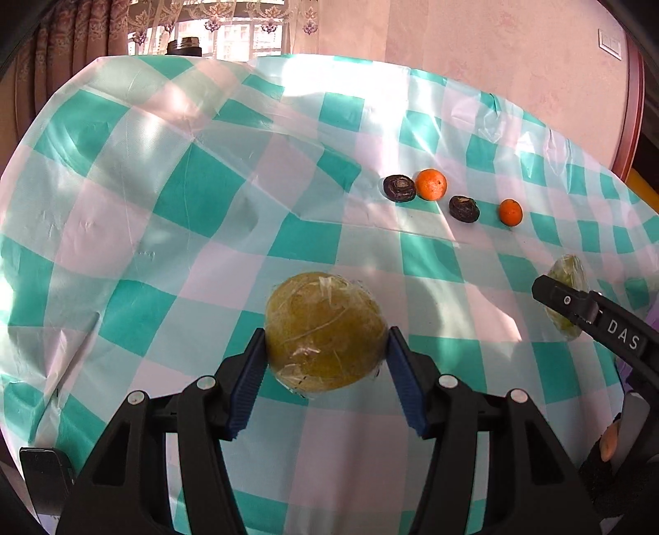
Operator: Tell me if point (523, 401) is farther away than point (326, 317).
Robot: no
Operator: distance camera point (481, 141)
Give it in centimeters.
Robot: about 29.1 cm
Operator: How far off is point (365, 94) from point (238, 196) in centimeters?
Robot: about 23.8 cm
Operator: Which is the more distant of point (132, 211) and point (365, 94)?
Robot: point (365, 94)
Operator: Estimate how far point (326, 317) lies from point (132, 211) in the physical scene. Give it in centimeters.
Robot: about 13.8 cm
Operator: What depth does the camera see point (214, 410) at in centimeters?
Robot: about 6.5 cm
